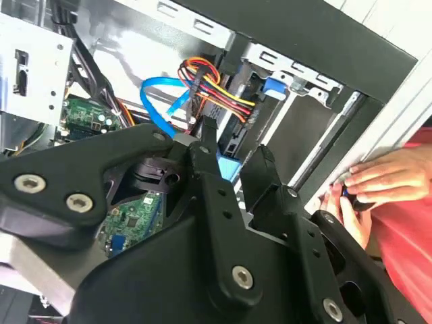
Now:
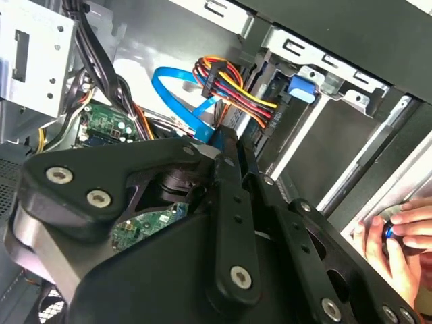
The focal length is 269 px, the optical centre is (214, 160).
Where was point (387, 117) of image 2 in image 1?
[342, 109]
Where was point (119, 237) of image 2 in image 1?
[105, 222]
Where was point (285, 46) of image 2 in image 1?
[261, 57]
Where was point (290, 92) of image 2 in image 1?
[265, 92]
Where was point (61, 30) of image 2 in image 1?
[61, 48]
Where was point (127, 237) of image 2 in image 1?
[114, 222]
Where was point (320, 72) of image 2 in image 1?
[290, 75]
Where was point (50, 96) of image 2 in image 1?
[52, 108]
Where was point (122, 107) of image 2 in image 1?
[106, 104]
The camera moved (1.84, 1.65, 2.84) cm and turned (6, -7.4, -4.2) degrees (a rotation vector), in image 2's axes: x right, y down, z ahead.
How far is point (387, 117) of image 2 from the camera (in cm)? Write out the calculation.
In image 1: (342, 109)
Lens distortion: small
Corrected for the turn = (342, 109) rotated by (-6, 7.4, 4.2) degrees = (388, 146)
Parallax in y = 146 - 117 = 29 px
Pixels from centre = 146 - 160 = -14 px
Depth = (focal length * move down - pixels from centre * move ahead) / parallax = (269 * 1.65 - (-14) * 2.84) / 29 = (443.85 - (-39.76)) / 29 = 483.61 / 29 = 16.7 cm
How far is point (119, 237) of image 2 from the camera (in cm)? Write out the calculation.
In image 1: (105, 222)
Lens distortion: small
Corrected for the turn = (105, 222) rotated by (-6, 7.4, 4.2) degrees = (136, 242)
Parallax in x = 136 - 119 = 17 px
Pixels from centre = 136 - 214 = -78 px
Depth = (focal length * move right - pixels from centre * move ahead) / parallax = (269 * 1.84 - (-78) * 2.84) / 17 = (494.96 - (-221.52)) / 17 = 716.48 / 17 = 42.1 cm
